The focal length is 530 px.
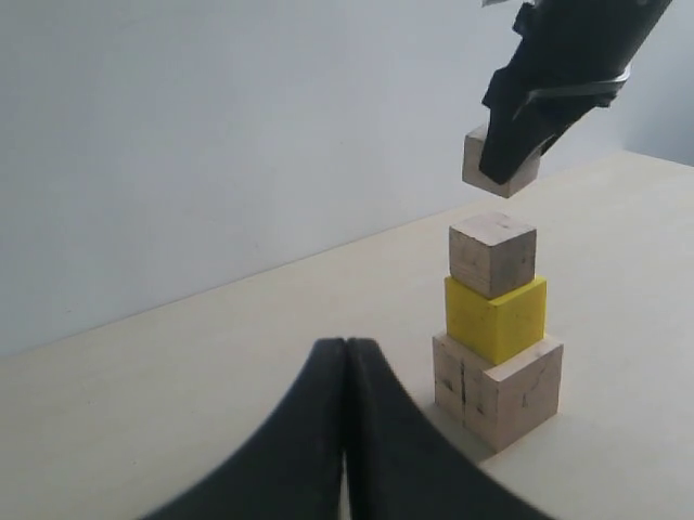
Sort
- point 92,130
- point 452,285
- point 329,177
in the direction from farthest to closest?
point 329,177
point 92,130
point 452,285

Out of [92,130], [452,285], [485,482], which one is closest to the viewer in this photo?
[485,482]

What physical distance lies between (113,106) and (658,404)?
64.4cm

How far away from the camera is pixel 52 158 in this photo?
60.8cm

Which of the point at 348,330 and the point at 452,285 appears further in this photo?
the point at 348,330

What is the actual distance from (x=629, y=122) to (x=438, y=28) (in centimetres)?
51.7

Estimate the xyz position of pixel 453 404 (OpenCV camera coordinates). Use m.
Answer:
(0.101, 0.157, 0.498)

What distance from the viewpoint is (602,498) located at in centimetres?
41.7

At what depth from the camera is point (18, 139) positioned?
0.586m

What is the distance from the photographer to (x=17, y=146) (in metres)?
0.589

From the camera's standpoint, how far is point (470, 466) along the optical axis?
0.235ft

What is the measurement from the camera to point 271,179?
0.745m

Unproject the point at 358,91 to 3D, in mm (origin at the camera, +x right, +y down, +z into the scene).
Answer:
(19, -205, 758)

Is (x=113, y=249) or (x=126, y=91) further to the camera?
(x=113, y=249)

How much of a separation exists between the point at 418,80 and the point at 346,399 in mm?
758

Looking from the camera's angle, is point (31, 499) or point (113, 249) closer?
point (31, 499)

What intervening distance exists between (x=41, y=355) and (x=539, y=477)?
575 millimetres

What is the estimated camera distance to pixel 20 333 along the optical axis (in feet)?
2.168

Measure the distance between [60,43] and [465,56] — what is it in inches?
21.80

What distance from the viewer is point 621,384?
1.711 ft

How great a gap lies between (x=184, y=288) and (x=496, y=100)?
528mm

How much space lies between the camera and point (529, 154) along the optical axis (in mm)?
370

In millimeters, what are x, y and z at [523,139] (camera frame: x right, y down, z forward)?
(119, -65, 357)
